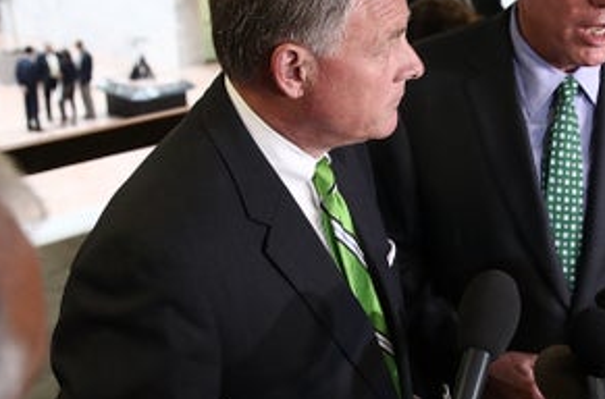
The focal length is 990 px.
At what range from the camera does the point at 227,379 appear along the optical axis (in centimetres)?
153

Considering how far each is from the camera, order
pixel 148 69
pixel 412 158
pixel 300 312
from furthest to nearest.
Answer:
pixel 148 69
pixel 412 158
pixel 300 312

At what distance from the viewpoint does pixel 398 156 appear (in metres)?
2.02

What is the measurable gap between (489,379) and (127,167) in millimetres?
8705

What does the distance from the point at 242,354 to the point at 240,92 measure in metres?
0.42

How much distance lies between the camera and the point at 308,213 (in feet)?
5.36

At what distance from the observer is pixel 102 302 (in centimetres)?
144

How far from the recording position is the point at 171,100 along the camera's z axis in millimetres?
18283

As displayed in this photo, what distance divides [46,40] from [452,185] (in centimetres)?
2338

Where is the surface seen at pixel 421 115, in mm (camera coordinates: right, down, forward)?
(243, -172, 2022)

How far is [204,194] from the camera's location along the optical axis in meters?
1.50

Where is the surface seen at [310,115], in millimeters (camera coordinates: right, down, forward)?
(16, -131, 1579)

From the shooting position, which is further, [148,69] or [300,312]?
[148,69]

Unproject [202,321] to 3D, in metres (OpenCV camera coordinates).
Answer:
(-0.14, 0.18, 1.44)

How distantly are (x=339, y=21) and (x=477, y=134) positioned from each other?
1.69 feet

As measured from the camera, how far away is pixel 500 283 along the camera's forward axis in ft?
4.50

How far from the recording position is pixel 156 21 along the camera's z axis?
789 inches

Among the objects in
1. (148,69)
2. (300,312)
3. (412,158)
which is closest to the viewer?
(300,312)

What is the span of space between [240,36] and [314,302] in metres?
0.43

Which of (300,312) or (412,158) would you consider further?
(412,158)

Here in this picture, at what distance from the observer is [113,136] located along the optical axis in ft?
10.3

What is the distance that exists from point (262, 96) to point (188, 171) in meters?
0.18
